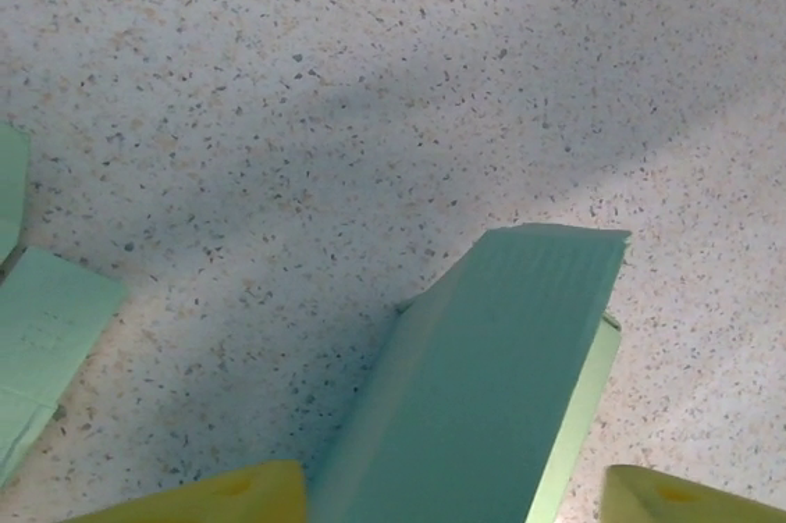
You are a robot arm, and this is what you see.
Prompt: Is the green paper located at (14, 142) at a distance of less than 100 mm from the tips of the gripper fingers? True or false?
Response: false

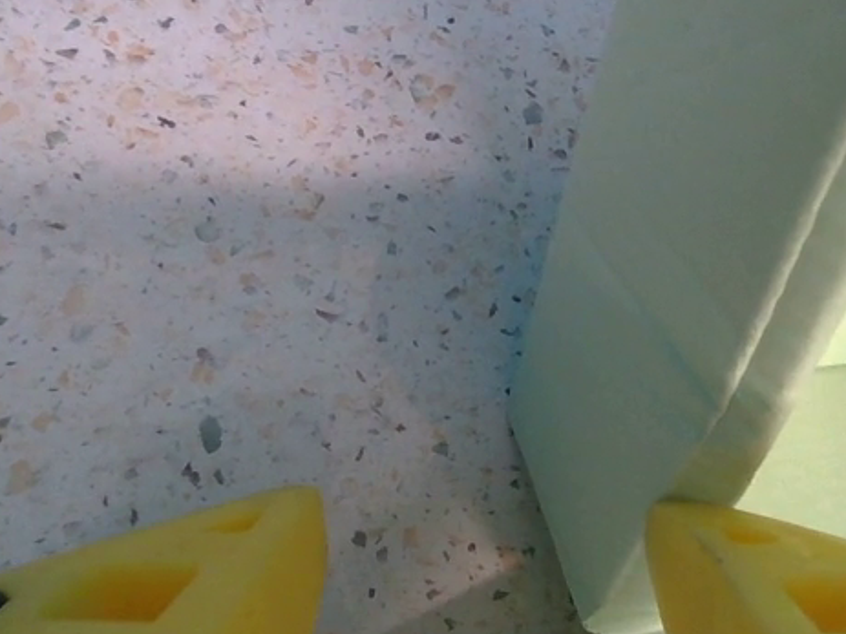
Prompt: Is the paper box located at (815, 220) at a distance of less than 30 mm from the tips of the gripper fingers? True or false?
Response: false

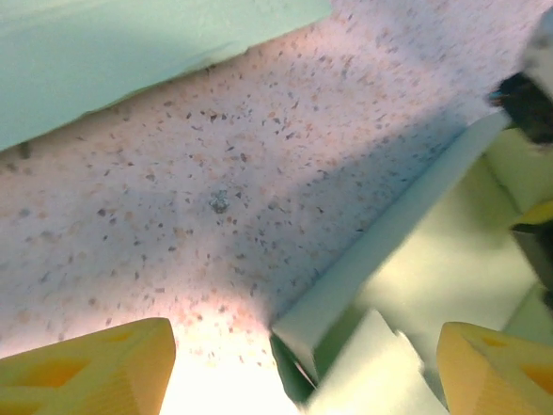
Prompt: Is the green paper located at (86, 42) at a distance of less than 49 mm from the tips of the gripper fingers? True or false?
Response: false

